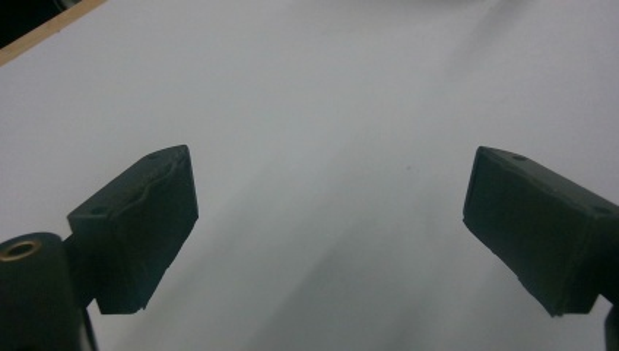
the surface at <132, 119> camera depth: 21.0cm
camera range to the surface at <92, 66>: 25.8cm
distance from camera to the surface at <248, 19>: 25.0cm
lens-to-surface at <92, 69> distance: 25.5cm
